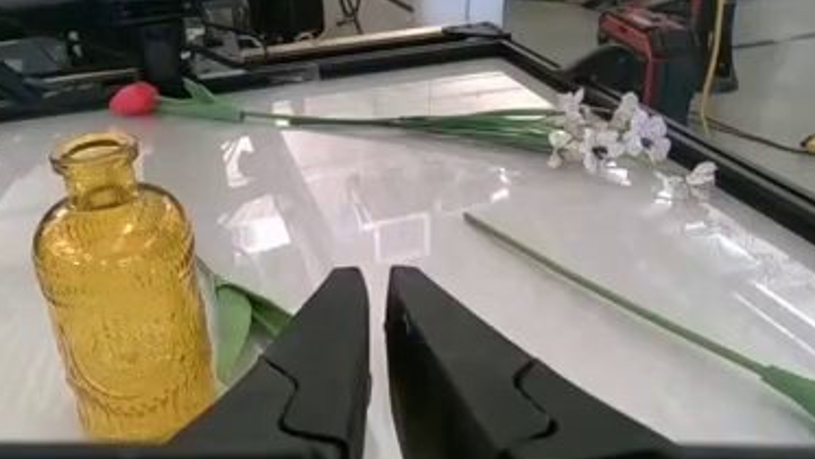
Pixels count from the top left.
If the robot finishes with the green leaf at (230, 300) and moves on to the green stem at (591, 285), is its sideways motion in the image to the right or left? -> Right.
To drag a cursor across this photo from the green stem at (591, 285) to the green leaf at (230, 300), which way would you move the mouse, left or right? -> Left.
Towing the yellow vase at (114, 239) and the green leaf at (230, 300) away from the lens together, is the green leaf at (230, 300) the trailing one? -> No.
